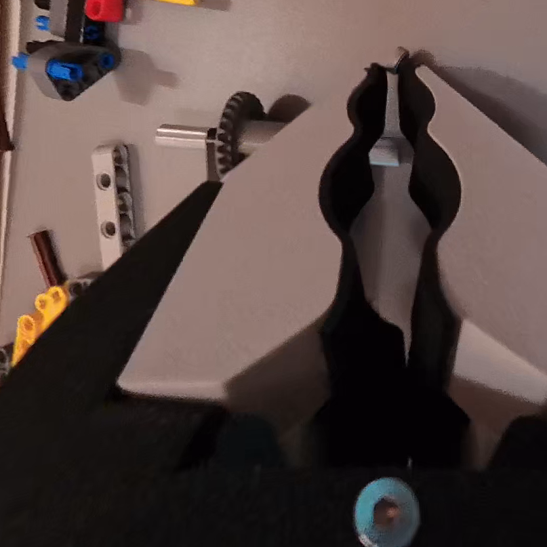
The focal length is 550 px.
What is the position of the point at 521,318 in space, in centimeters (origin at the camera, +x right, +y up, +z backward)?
(3.3, -0.6, -7.1)

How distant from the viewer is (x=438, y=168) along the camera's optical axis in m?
0.096

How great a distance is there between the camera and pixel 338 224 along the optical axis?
0.309 ft

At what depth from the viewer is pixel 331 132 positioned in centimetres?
10.6

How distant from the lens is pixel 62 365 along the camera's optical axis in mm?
79

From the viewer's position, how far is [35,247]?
0.219m

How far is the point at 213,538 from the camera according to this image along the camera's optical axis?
58 millimetres

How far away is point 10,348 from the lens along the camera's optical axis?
0.238m

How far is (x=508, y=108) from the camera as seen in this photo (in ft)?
0.437

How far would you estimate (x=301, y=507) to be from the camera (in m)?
0.058

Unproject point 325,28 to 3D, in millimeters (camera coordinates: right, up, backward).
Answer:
(15, 73, -151)
